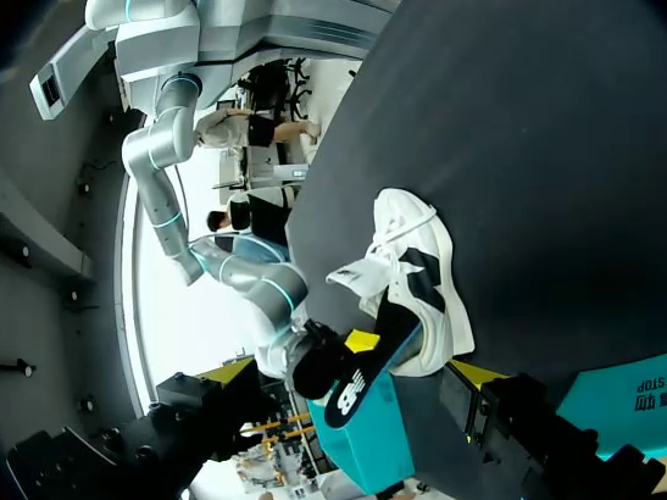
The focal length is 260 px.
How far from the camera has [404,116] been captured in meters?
0.392

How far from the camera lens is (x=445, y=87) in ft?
0.977

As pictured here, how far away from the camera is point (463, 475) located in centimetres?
29.7

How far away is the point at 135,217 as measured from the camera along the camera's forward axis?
295.7 cm

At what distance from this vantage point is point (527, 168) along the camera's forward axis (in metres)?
0.216

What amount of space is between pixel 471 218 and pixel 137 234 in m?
3.982

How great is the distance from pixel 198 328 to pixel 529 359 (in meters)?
3.369

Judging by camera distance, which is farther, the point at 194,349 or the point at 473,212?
the point at 194,349

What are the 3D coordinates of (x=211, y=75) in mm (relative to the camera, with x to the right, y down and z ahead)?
(-369, -522, 571)

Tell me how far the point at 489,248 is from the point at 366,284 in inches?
6.45

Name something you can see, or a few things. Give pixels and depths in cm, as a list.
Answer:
- shoe (421, 287): 31.6 cm

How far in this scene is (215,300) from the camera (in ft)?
9.936

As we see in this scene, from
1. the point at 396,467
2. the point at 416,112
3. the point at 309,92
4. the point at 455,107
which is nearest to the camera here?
the point at 455,107

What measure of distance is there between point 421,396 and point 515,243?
0.348 meters

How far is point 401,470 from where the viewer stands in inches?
16.94

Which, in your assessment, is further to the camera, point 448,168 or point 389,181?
point 389,181

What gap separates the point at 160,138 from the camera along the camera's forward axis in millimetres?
454

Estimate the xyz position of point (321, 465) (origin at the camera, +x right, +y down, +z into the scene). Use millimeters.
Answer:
(-226, 2891, 2588)
